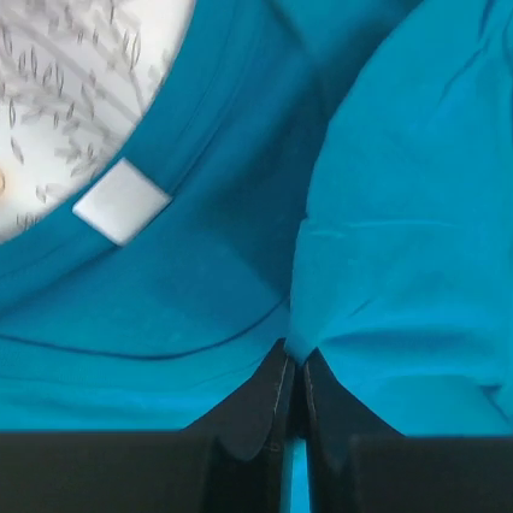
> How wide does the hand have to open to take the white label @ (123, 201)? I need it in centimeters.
2.6 cm
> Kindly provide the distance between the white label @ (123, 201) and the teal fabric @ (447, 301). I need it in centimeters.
16.0 cm
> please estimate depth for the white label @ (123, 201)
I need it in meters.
0.169 m
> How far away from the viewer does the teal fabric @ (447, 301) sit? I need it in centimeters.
24.1 cm
